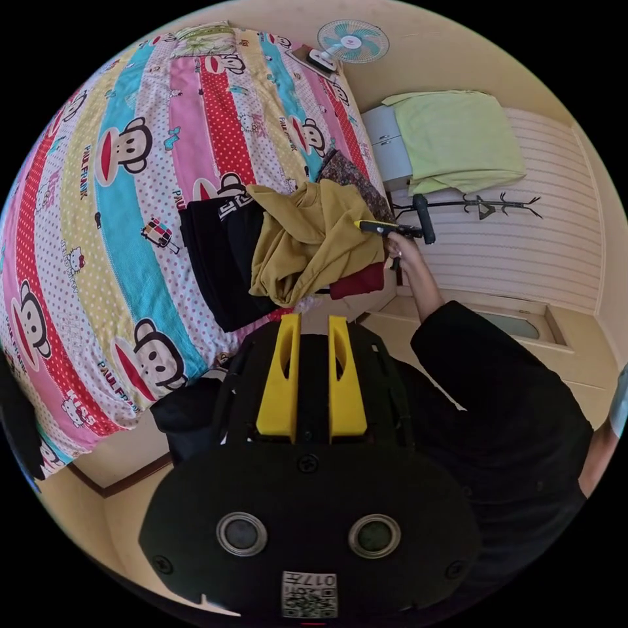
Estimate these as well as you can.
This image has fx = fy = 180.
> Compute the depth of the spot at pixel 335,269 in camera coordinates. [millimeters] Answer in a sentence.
The spot at pixel 335,269 appears at a camera distance of 449 millimeters.
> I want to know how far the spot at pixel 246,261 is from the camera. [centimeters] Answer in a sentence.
The range from the camera to the spot at pixel 246,261 is 39.2 centimeters.
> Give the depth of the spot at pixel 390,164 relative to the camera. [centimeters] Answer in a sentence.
The spot at pixel 390,164 appears at a camera distance of 131.2 centimeters.
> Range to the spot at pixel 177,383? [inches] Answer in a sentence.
The spot at pixel 177,383 is at a depth of 13.9 inches.
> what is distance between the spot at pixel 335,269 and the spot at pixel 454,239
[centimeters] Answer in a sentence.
A string stretched from the spot at pixel 335,269 to the spot at pixel 454,239 would measure 202.8 centimeters.
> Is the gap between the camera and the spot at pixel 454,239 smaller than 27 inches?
No
